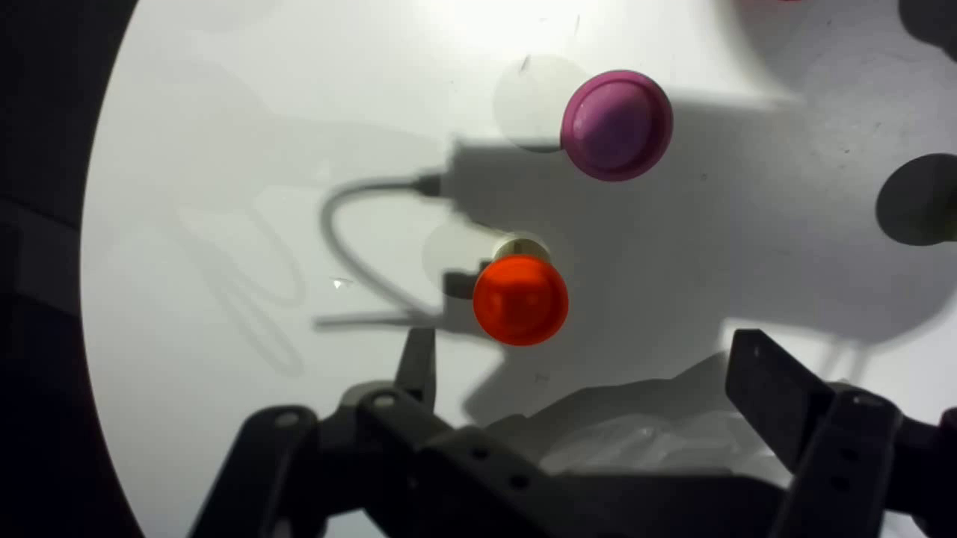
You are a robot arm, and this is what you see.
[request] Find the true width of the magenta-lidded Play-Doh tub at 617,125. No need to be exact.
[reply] 5 centimeters
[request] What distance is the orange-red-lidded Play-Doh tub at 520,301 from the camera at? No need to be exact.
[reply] 30 centimeters
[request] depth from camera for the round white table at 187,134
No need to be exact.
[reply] 33 centimeters
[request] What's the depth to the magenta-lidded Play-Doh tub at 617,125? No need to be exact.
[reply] 26 centimeters
